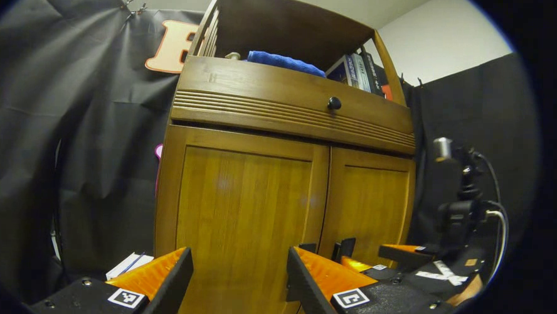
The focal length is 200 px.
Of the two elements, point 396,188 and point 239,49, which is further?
point 239,49

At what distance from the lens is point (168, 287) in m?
0.074

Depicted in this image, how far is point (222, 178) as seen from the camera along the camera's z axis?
0.929 feet

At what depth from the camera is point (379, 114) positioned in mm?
387

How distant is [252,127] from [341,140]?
158 millimetres

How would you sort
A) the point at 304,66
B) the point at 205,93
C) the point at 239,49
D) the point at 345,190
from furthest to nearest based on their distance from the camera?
the point at 239,49, the point at 304,66, the point at 345,190, the point at 205,93

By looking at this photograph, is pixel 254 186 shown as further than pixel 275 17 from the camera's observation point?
No

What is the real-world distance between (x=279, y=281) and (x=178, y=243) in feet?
0.625

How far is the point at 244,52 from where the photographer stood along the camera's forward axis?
2.282 ft

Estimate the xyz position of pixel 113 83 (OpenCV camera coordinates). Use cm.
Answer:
(-55.6, -30.2, 47.7)

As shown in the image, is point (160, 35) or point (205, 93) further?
point (160, 35)

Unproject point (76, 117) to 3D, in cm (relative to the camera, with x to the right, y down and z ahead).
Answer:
(-57.3, -13.8, 34.4)

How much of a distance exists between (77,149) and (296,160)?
0.614m

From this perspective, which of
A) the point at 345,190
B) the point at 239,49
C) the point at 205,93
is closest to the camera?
the point at 205,93

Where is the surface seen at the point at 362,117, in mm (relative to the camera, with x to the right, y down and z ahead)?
(171, -86, 369)

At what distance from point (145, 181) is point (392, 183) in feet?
2.302

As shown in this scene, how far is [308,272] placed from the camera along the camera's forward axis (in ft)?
0.341

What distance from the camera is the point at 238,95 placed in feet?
0.990

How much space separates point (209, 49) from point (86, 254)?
2.837ft

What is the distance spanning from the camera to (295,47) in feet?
2.177

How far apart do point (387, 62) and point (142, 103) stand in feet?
2.676

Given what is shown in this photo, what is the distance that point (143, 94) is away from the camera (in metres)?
0.545

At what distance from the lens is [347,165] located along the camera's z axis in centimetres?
34.6
